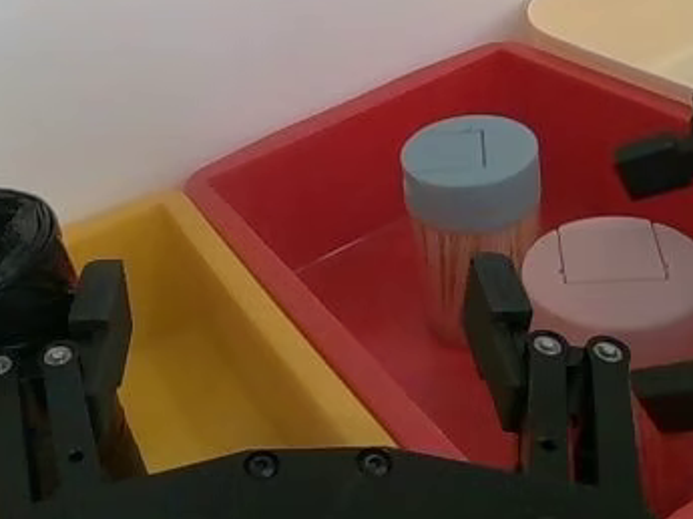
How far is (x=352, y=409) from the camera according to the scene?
8.92 inches

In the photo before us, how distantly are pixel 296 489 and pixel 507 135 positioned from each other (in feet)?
0.714

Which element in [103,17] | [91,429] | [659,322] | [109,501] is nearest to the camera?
[109,501]

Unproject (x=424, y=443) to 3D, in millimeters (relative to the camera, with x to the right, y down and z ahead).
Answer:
(20, 48, 213)

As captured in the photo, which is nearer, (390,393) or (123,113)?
(390,393)

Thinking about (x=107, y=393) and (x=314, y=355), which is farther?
(x=314, y=355)

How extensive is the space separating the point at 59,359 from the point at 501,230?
0.190 m

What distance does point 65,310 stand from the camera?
0.160 meters

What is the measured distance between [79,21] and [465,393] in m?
0.206

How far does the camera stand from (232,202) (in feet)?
1.152

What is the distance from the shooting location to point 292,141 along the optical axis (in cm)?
35.7

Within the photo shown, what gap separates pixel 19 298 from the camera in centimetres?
14.6

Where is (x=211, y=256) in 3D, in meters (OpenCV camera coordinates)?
(-0.052, -0.001, 0.299)

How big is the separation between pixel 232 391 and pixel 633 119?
204 millimetres

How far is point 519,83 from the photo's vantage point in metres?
0.393

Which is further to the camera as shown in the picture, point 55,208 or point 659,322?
point 55,208

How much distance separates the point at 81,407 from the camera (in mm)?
133

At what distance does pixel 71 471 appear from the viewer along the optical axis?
0.395 ft

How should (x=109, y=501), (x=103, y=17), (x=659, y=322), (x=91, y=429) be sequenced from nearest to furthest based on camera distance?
(x=109, y=501) → (x=91, y=429) → (x=659, y=322) → (x=103, y=17)

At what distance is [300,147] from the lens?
36.0 centimetres

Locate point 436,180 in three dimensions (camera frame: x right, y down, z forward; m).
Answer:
(0.032, -0.029, 0.290)

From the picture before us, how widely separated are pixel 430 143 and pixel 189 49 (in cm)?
10.8

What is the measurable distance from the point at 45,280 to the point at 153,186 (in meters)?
0.186
